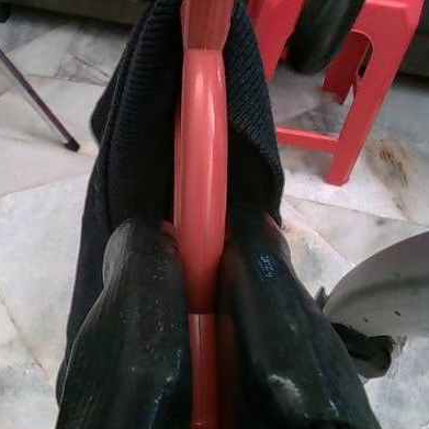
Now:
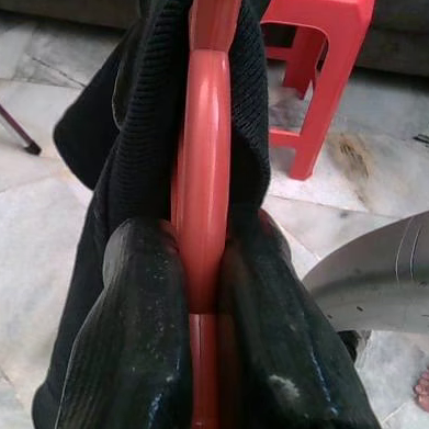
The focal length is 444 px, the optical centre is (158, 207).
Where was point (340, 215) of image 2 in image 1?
[377, 222]
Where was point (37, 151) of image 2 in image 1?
[76, 148]
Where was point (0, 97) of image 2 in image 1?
[43, 94]
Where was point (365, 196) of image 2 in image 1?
[404, 204]
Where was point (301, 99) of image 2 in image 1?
[340, 104]
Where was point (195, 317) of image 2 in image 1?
on the gripper
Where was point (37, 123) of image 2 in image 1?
[77, 120]
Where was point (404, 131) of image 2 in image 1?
out of view
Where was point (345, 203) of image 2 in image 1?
[382, 210]
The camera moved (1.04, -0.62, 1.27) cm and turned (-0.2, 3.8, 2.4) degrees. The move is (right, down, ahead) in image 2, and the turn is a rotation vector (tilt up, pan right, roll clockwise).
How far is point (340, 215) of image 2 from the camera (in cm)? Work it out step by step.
In image 1: (377, 222)
Lens distortion: small
Corrected for the turn = (377, 222) rotated by (0.2, -3.8, -2.4) degrees = (342, 212)
Disparity in y = 212 - 215 = -3 px, too small to triangulate
Depth: about 100.4 cm
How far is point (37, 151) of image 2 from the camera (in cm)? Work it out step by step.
In image 1: (76, 148)
Lens distortion: small
Corrected for the turn = (76, 148) rotated by (0.2, -3.8, -2.4) degrees = (43, 150)
Disparity in x = 43 - 37 = 6 px, too small to triangulate
Depth: about 100.9 cm
